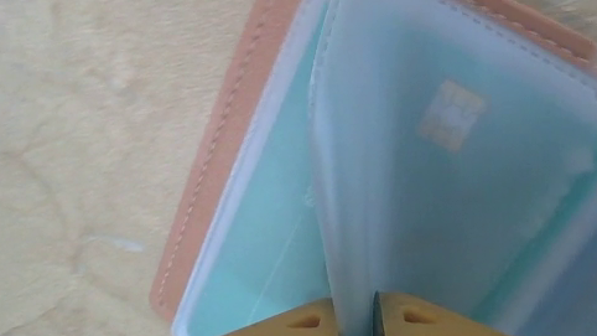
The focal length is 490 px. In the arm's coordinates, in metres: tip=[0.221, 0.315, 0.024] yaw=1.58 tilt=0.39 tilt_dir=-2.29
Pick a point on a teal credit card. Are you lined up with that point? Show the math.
Teal credit card: pixel (501, 206)
Where the gripper would land: (363, 316)
Gap right in the image ≈ 0.024 m
Gap up in the image ≈ 0.024 m
Image right, in the arm's axes = (cos(yaw), sin(yaw)) = (cos(1.58), sin(1.58)) = (-0.009, 1.000)
Image up, in the arm's axes = (-sin(yaw), cos(yaw)) = (-1.000, -0.009)
Move = gap right × image right + gap up × image up = 0.024 × (-0.009, 1.000) + 0.024 × (-1.000, -0.009) = (-0.024, 0.024) m
New position = tip + move = (0.221, 0.315) + (-0.024, 0.024) = (0.197, 0.339) m
Distance to move = √((-0.024)² + 0.024²) = 0.034 m
Lined up (within 0.02 m)? 0.034 ≥ 0.02, so no
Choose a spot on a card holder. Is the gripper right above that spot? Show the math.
Card holder: pixel (233, 101)
Where the gripper would land: (363, 316)
Gap right in the image ≈ -0.034 m
Gap up in the image ≈ 0.039 m
Image right, in the arm's axes = (cos(yaw), sin(yaw)) = (cos(1.58), sin(1.58)) = (-0.009, 1.000)
Image up, in the arm's axes = (-sin(yaw), cos(yaw)) = (-1.000, -0.009)
Move = gap right × image right + gap up × image up = -0.034 × (-0.009, 1.000) + 0.039 × (-1.000, -0.009) = (-0.039, -0.034) m
New position = tip + move = (0.221, 0.315) + (-0.039, -0.034) = (0.182, 0.281) m
Distance to move = √((-0.039)² + (-0.034)²) = 0.052 m
Lined up (within 0.02 m)? 0.052 ≥ 0.02, so no
